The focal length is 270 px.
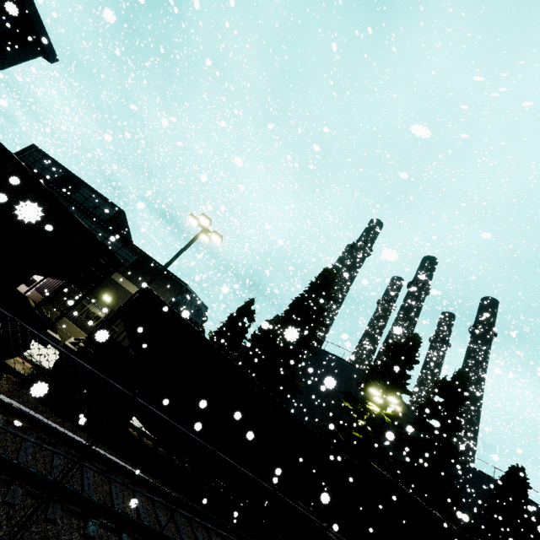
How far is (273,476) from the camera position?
11.3 metres

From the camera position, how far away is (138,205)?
6.49 metres

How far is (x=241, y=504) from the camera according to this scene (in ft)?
46.0

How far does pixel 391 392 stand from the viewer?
20922mm

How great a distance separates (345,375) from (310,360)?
3847 millimetres

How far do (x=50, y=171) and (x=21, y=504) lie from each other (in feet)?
92.7

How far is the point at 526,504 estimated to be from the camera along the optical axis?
23234 mm

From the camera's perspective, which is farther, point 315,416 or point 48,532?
point 315,416

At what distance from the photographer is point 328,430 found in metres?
19.5

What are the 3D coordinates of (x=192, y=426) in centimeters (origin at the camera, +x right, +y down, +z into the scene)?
(-284, 576, 993)

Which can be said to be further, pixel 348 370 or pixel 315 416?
pixel 348 370

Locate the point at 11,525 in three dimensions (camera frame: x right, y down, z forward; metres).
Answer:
(-3.64, 3.59, 3.80)

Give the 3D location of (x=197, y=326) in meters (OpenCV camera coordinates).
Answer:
(-8.95, 6.98, 33.09)

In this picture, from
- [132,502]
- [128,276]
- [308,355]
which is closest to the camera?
[132,502]

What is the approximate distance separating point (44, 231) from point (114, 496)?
704 centimetres

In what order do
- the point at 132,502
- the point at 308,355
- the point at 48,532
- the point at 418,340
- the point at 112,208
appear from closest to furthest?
the point at 48,532, the point at 132,502, the point at 418,340, the point at 112,208, the point at 308,355

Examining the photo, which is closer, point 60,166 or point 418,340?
point 418,340

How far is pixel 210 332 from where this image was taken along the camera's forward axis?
1995 cm

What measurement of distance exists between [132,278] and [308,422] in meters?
19.6

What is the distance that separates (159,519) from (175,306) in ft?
49.1

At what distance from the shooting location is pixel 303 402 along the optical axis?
85.1 ft

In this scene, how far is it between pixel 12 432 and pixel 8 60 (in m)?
29.6

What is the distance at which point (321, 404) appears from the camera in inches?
1004
